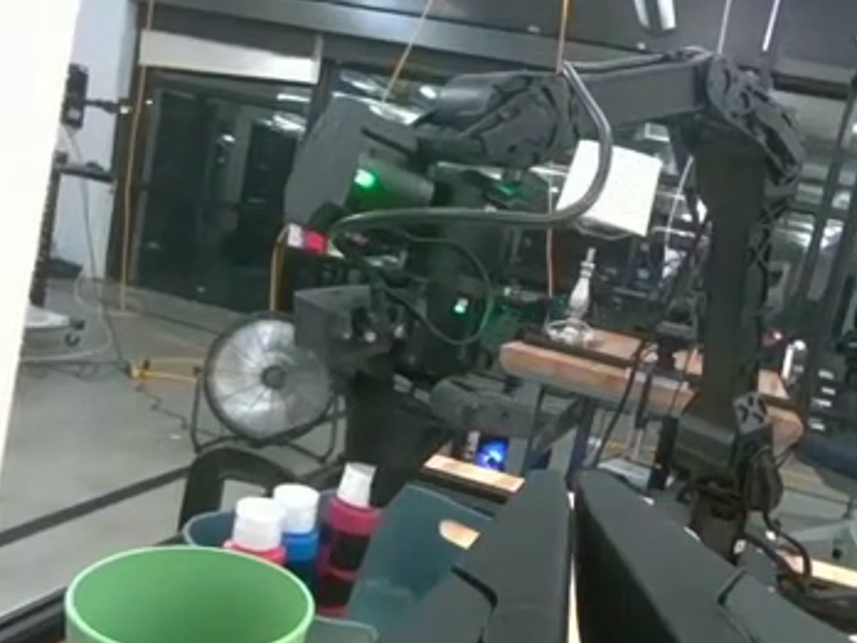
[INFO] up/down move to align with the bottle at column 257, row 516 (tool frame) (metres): 0.173 down
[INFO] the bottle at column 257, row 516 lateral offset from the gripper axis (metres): 0.153 left
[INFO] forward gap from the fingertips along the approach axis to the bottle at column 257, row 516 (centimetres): 29.1
